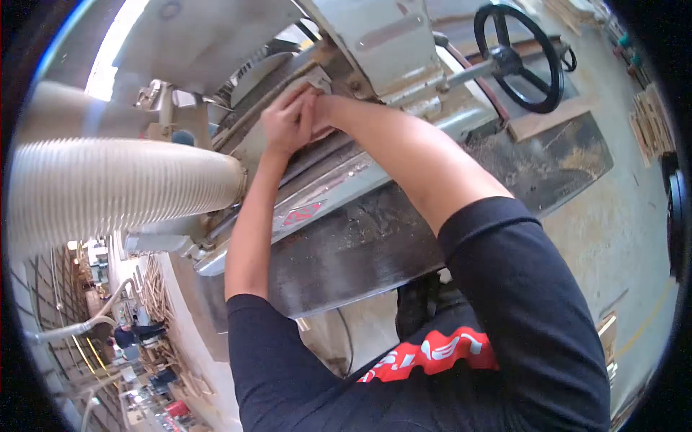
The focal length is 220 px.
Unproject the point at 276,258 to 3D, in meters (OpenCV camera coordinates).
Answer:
(-0.218, 0.100, 0.675)

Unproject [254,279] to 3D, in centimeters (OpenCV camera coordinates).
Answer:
(-12.8, 7.5, 28.6)

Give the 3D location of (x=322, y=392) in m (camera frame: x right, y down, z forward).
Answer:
(-0.026, 0.182, 0.191)

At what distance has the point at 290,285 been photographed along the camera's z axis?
657mm

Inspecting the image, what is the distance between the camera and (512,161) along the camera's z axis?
40.3 centimetres

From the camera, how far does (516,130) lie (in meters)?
0.369

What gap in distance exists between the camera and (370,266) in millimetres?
561

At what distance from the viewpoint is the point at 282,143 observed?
13.17 inches

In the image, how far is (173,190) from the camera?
0.315m

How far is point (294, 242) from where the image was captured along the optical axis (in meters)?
0.643

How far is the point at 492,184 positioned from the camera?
141 mm

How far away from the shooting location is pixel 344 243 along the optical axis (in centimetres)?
58.3
